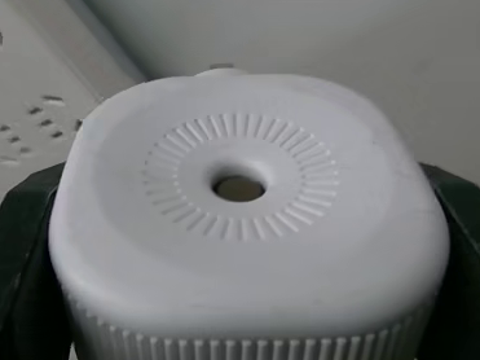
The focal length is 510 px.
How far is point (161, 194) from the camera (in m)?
0.071
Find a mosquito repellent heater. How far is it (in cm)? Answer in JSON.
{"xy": [247, 235], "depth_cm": 6.6}
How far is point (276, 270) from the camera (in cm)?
6.1
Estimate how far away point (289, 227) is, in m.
0.067
